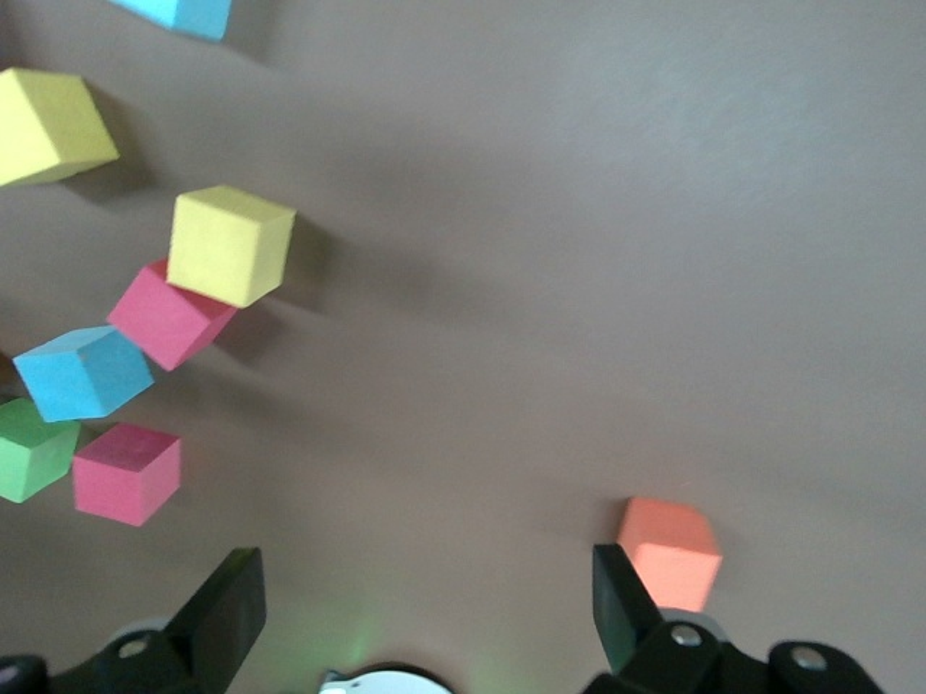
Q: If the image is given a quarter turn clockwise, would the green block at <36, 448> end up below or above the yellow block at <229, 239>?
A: above
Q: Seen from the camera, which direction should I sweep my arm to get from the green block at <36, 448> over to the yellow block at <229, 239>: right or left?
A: right
